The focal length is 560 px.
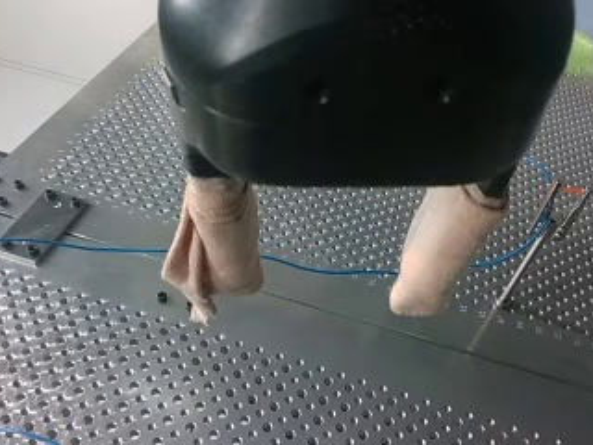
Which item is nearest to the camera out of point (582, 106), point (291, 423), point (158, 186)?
point (291, 423)

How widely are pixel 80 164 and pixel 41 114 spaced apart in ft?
4.24

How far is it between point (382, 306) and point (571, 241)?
0.928 ft

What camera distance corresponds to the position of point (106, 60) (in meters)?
1.85

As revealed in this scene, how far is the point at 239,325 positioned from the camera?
1.779ft

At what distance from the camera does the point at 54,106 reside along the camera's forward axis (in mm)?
1854

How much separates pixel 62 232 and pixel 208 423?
0.870ft

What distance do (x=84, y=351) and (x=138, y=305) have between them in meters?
0.07

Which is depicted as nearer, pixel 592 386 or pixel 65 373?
pixel 65 373

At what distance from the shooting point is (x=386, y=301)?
1.928 feet

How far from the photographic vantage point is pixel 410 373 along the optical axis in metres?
0.53

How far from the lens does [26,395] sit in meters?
0.47

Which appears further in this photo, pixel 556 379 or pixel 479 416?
pixel 556 379

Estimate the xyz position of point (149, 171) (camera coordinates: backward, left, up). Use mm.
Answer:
(-690, 179, 62)

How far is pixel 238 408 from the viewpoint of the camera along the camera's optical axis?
483 millimetres

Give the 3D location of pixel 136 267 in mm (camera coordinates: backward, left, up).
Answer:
(-578, 164, -47)

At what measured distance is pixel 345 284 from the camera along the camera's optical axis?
0.60 meters

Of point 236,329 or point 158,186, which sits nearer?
point 236,329

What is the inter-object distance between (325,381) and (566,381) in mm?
240

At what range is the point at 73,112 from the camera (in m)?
0.75

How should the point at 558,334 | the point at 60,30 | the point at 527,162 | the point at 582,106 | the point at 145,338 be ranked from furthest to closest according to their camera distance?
the point at 60,30, the point at 582,106, the point at 527,162, the point at 558,334, the point at 145,338

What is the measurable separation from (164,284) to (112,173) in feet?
0.61

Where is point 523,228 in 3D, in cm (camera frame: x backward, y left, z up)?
(-70.2, -28.3, -0.8)
